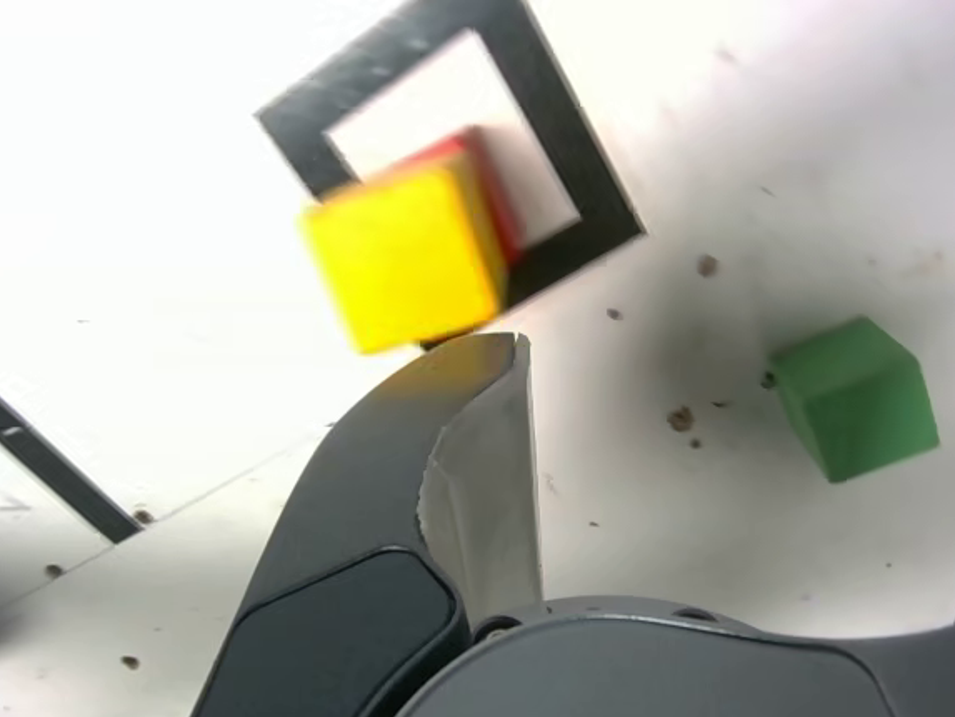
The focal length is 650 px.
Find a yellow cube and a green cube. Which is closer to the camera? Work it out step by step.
Yellow cube: pixel (405, 254), depth ≈ 16.1 cm
Green cube: pixel (855, 399), depth ≈ 22.0 cm
Comparison: 16.1 < 22.0
Closer: yellow cube
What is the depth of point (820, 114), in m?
0.219
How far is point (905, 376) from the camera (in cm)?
21.5
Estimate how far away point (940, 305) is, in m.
0.248
